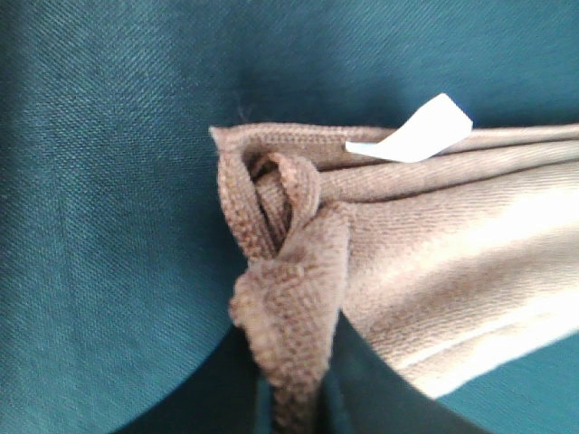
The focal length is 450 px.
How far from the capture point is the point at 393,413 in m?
0.063

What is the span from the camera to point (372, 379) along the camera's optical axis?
7.4 centimetres

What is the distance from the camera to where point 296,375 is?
0.266ft

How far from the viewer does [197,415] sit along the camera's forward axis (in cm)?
6.3

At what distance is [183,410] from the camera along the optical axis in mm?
64

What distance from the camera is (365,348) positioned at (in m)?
0.085

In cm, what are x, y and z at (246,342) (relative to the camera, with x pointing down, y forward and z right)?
(2.8, 8.6, -0.8)

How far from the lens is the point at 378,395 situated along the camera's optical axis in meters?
0.069

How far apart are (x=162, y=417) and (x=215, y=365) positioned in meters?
0.016

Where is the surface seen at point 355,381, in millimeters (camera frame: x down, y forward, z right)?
(30, 73, 11)

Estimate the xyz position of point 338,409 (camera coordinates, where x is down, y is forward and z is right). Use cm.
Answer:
(3.1, 6.5, 0.7)

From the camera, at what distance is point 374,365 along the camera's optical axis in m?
0.078

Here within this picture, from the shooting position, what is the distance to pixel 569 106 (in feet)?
0.687
